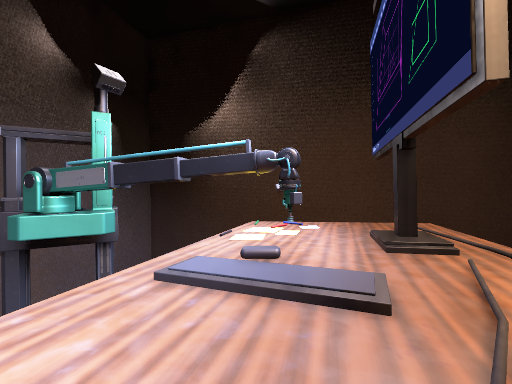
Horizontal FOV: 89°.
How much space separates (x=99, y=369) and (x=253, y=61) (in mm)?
3290

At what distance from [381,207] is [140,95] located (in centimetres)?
316.1

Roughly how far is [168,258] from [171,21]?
11.001ft

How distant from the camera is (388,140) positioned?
97.1 centimetres

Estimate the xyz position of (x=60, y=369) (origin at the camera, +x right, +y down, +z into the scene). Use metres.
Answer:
(-0.200, 0.181, 0.264)

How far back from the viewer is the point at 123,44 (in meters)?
3.035

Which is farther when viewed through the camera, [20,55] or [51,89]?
[51,89]

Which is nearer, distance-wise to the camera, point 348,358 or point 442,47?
point 348,358

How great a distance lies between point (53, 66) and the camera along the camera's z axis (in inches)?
88.52

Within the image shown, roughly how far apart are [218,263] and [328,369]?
1.156 ft

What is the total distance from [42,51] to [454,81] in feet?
9.520

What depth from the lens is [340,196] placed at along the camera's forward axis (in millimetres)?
2798

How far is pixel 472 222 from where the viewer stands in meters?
2.475

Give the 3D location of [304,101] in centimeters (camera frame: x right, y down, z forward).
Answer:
(54.4, -101.4, 290.2)

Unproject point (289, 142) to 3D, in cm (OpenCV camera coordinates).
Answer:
(38.1, -56.3, 294.7)

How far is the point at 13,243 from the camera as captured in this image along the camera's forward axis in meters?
1.106

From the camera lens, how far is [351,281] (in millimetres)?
442

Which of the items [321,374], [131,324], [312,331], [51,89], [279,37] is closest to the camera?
[321,374]

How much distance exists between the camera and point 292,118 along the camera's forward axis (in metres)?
2.938

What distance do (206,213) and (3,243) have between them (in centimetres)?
217.9

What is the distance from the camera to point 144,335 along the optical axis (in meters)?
0.326

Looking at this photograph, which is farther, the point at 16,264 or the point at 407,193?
the point at 16,264

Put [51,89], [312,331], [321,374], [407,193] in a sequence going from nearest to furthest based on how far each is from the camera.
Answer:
[321,374] < [312,331] < [407,193] < [51,89]
